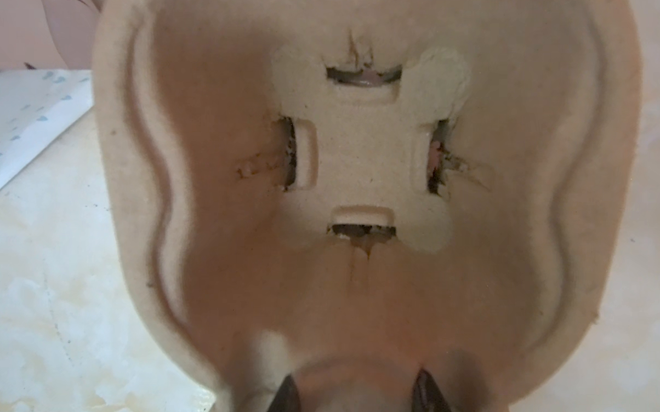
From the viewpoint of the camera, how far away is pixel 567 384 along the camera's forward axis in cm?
16.6

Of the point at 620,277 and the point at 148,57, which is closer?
the point at 148,57

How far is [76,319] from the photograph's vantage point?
0.197 meters

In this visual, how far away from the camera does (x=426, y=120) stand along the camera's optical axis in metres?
0.110

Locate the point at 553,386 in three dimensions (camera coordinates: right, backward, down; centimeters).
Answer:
(10.3, -16.7, 7.7)

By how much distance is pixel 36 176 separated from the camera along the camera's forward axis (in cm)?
17.8

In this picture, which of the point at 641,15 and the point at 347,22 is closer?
the point at 347,22

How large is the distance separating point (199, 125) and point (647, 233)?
0.173 m

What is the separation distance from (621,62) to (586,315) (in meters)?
0.046

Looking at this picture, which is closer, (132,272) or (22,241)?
(132,272)

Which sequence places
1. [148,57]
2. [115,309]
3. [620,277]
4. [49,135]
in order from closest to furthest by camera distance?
[148,57] < [620,277] < [49,135] < [115,309]

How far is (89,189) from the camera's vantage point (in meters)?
0.176

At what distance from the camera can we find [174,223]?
0.080 meters

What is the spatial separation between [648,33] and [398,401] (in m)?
0.148

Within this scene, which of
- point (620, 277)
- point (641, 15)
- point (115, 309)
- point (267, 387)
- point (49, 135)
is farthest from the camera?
point (115, 309)

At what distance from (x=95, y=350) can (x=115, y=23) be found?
0.185 m

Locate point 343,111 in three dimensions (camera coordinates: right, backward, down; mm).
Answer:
(5, -110, -27)

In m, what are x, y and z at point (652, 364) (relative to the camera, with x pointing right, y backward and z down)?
(0.144, -0.158, 0.066)

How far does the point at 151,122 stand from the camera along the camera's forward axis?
73 mm

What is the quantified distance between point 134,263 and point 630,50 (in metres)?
0.100

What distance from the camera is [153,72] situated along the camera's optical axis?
7.1cm

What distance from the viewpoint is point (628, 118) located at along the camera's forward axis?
0.062 m

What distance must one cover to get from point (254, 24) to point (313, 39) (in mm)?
15
